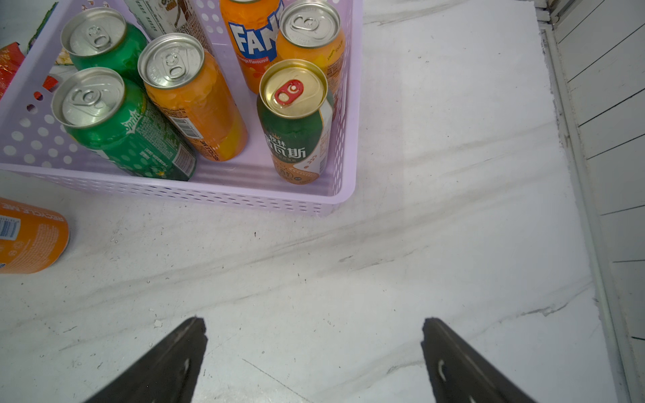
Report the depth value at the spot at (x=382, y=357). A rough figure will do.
23 centimeters from the camera.

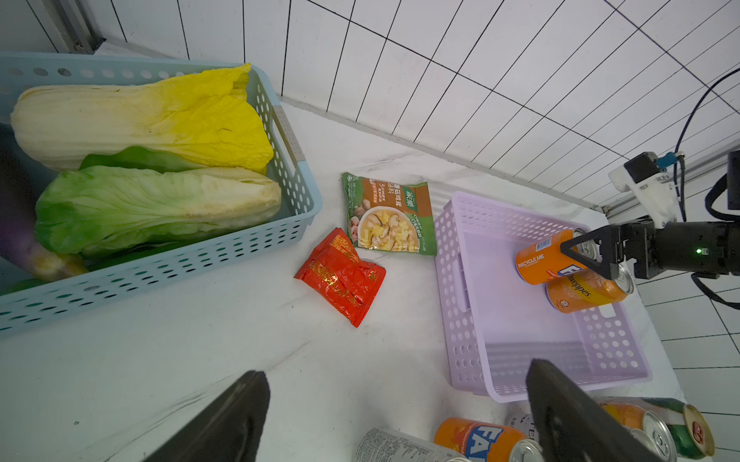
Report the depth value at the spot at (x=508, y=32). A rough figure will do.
38 centimeters from the camera.

